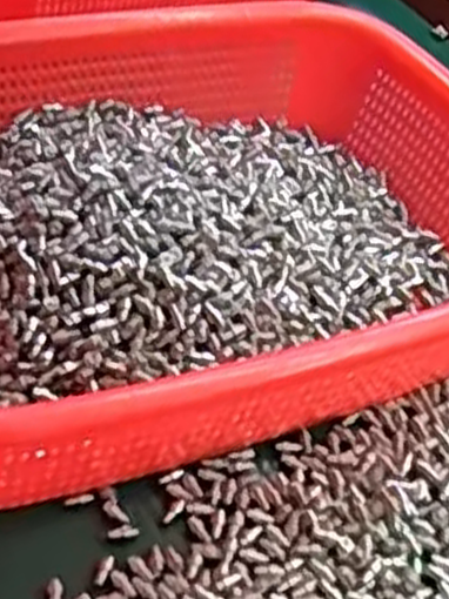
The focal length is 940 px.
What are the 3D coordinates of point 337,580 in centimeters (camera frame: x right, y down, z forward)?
(3.6, 8.9, 31.4)

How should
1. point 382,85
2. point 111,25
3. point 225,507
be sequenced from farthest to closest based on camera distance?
point 382,85 → point 111,25 → point 225,507

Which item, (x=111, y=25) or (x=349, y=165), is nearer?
(x=111, y=25)

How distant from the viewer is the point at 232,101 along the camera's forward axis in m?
0.470

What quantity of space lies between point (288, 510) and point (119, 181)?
138mm

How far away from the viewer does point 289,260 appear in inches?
15.23

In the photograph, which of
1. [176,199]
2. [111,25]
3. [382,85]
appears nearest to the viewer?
[176,199]

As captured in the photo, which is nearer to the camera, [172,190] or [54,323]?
[54,323]

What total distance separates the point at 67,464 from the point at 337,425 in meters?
0.114

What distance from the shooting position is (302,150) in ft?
1.554

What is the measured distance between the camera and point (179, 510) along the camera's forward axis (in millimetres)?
327

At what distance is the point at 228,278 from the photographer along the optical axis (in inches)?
14.19

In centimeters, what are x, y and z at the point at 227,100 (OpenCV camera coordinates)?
(0.2, -10.1, 46.9)

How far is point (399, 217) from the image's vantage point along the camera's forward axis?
45.1 centimetres

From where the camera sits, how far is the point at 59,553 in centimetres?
30.8

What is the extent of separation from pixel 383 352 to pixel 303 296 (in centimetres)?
8.2

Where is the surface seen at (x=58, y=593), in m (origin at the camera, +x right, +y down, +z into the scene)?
(-0.051, 0.089, 0.297)

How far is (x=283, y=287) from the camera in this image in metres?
0.376

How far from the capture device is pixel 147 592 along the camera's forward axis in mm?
303

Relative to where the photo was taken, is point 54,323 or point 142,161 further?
point 142,161

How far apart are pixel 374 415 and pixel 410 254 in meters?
0.094

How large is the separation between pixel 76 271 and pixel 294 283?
90mm
